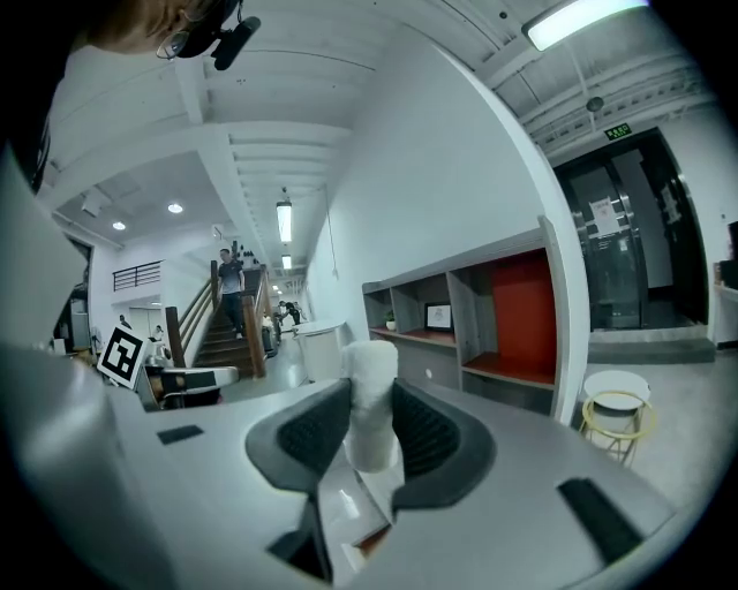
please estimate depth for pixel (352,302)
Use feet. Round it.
6 ft
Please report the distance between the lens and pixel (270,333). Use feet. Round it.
12 ft
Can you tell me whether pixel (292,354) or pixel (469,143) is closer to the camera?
pixel (469,143)
